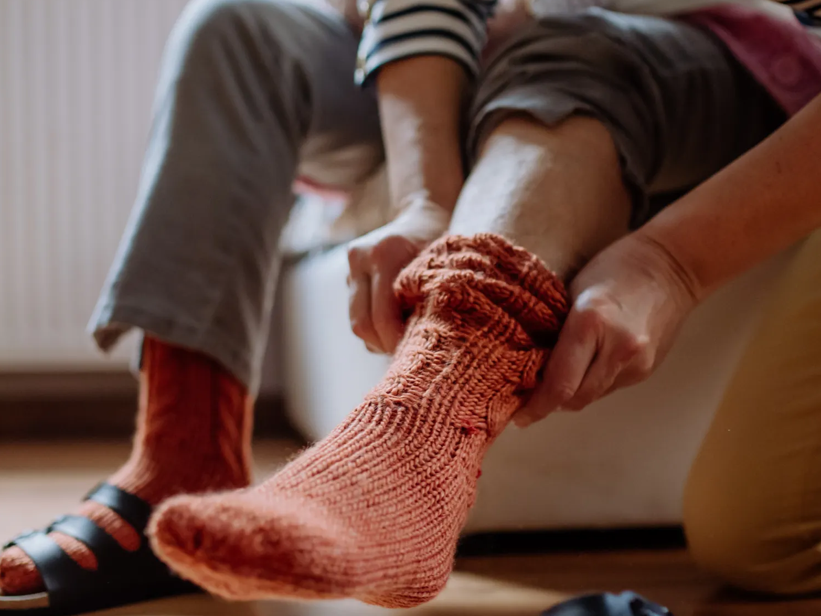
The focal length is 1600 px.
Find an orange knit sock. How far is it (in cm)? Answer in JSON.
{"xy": [386, 447], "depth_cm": 90.3}
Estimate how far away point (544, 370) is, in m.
0.966
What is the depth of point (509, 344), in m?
0.948
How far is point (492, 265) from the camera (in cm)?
94.4
